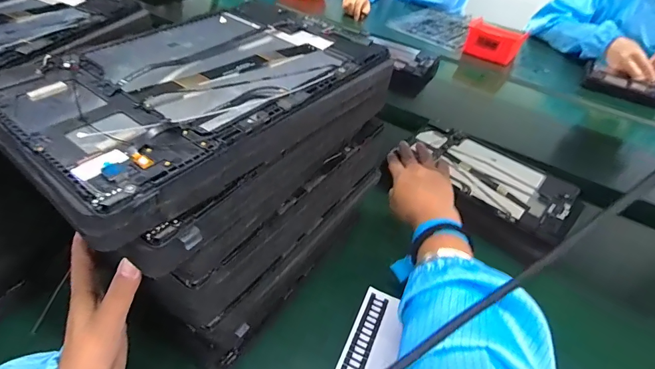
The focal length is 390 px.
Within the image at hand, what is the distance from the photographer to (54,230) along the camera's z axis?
353mm

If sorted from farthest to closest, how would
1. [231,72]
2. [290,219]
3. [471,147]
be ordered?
[471,147] > [290,219] > [231,72]

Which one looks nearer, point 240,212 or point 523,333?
point 240,212

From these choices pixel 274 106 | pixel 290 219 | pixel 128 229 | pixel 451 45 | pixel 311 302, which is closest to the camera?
pixel 128 229

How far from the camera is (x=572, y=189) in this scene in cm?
56.7

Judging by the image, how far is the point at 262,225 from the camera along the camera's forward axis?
0.276 meters

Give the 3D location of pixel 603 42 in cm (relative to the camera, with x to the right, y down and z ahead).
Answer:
(64.3, -33.2, 92.2)

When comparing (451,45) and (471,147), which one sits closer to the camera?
(471,147)

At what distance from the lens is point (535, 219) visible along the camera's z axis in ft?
1.703

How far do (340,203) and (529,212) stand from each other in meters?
0.297

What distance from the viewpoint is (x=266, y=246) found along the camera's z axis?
0.293 m

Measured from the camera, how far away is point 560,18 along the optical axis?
104.9 cm

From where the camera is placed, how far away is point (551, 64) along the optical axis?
1050 millimetres

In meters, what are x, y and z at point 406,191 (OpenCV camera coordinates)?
(0.087, 0.007, 0.437)

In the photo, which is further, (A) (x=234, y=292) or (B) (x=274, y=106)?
(A) (x=234, y=292)

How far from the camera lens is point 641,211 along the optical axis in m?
0.821

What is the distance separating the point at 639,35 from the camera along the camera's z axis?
1.005m

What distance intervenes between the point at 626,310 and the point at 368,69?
0.958 m

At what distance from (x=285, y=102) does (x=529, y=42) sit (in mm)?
1121

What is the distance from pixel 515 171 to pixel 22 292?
62.3 centimetres

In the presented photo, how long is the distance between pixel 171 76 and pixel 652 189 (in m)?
1.152

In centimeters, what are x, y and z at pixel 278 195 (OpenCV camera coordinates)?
(-3.6, 0.8, 27.8)
